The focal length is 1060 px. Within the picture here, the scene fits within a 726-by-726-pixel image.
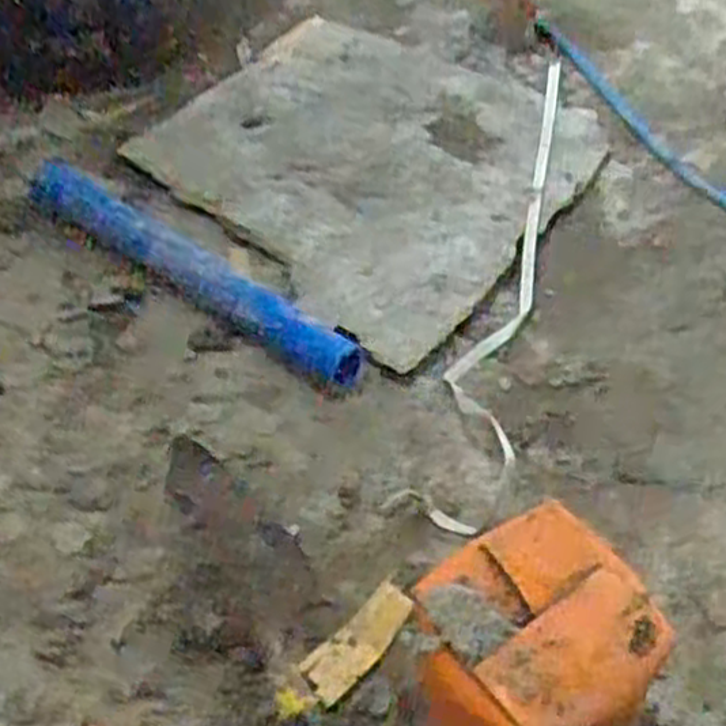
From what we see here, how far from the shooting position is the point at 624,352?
78.1cm

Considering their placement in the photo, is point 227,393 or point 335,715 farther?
point 227,393

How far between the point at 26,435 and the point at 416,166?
392mm

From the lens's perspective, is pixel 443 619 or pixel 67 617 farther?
pixel 67 617

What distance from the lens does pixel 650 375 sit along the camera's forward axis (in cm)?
76.9

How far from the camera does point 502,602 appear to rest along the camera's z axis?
1.531 ft

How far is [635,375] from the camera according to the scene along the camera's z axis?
769 mm

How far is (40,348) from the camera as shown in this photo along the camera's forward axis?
2.534ft

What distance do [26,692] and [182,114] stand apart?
50.3cm

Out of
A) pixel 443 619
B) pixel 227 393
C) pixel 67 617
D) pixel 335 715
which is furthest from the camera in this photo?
pixel 227 393

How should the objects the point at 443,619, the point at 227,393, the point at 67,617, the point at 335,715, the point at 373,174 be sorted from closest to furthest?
the point at 443,619
the point at 335,715
the point at 67,617
the point at 227,393
the point at 373,174

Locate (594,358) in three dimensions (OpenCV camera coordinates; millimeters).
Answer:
(170, -4, 773)

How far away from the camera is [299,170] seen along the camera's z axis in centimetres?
88.2

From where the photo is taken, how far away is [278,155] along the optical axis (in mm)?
894

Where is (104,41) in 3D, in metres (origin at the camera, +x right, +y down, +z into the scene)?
(-0.216, -0.268, 0.917)

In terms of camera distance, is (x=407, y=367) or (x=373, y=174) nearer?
(x=407, y=367)

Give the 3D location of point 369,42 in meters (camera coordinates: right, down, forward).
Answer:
(0.006, -0.305, 1.031)

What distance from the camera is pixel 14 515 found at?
676 mm

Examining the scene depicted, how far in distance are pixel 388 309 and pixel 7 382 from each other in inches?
10.67

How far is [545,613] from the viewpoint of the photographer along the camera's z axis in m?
0.458

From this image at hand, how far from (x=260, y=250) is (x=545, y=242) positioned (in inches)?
8.76

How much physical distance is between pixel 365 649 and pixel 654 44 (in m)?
0.752

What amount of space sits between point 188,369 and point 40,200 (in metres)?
0.226
